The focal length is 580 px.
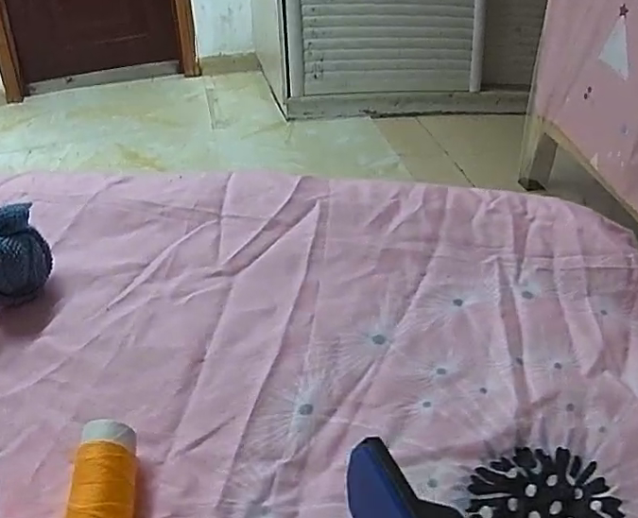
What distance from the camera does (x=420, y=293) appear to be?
0.220 m

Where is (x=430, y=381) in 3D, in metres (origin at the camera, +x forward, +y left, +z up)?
(0.187, -0.038, -0.039)

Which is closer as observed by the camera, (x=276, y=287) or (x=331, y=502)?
(x=331, y=502)

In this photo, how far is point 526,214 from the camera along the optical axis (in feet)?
0.839

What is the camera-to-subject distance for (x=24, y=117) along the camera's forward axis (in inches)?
86.54

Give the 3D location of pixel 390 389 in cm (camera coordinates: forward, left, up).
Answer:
(18.3, -2.4, -4.1)

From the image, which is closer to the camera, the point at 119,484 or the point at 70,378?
the point at 119,484

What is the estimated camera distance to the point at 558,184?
5.855 feet

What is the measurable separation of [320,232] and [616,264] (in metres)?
0.131

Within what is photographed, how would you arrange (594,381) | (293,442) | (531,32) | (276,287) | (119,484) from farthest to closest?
(531,32)
(276,287)
(594,381)
(293,442)
(119,484)

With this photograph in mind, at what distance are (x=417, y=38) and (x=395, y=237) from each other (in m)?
1.987

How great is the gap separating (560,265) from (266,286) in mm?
126

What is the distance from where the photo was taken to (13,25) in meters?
2.177

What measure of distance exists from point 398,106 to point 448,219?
200.5 cm

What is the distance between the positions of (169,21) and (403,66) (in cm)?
105.3

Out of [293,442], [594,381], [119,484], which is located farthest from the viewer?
[594,381]

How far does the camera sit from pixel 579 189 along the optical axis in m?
1.720

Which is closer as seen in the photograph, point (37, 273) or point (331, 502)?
point (331, 502)

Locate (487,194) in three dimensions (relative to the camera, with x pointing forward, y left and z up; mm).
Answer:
(269, -81, 31)

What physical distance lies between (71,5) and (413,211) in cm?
248.7

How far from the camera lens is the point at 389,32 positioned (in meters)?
1.995

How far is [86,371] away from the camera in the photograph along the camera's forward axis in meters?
0.180

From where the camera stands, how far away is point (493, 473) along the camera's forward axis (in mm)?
160
